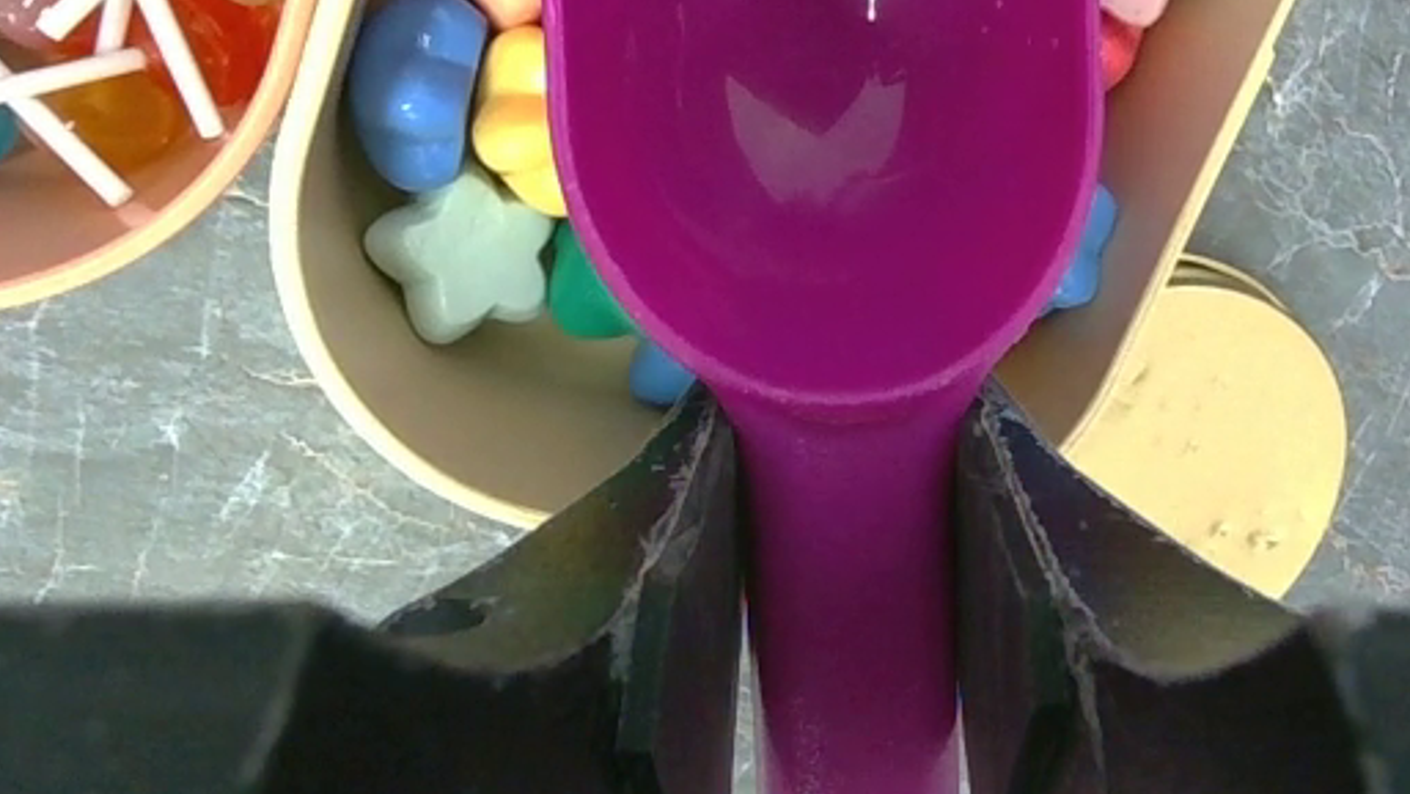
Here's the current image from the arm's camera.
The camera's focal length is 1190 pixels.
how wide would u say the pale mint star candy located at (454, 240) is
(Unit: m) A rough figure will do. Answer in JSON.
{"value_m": 0.02}

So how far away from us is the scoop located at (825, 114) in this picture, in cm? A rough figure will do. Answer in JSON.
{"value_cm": 15}

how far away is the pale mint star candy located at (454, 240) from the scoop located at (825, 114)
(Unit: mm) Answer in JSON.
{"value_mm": 49}

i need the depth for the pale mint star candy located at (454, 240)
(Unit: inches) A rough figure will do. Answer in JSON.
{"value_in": 6}

